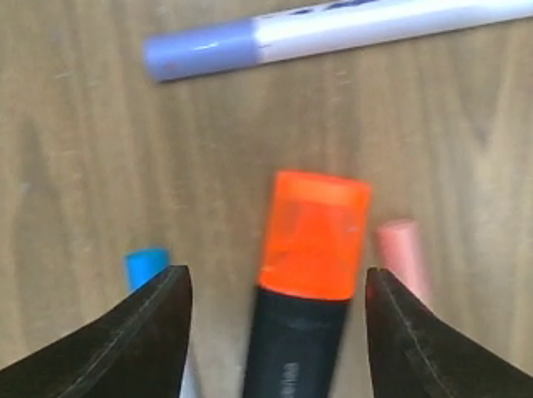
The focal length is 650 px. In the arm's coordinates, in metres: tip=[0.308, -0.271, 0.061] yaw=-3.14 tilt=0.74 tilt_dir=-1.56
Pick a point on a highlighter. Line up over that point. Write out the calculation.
Highlighter: at (294, 392)
Where the gripper would land: (282, 255)
Gap right in the picture ≈ 0.003 m
Gap up in the picture ≈ -0.040 m
Picture right, in the arm's axes = (cos(yaw), sin(yaw)) = (cos(-3.14), sin(-3.14)) = (-1.000, -0.002)
Picture up, in the arm's axes = (-sin(yaw), cos(yaw)) = (0.002, -1.000)
Move = gap right × picture right + gap up × picture up = 0.003 × (-1.000, -0.002) + (-0.040) × (0.002, -1.000) = (-0.003, 0.040) m
New position = tip + move = (0.308, -0.271) + (-0.003, 0.040) = (0.305, -0.231) m
Length of the move = √((-0.003)² + 0.040²) = 0.040 m
Lined up already (within 0.02 m)? 0.040 ≥ 0.02, so no
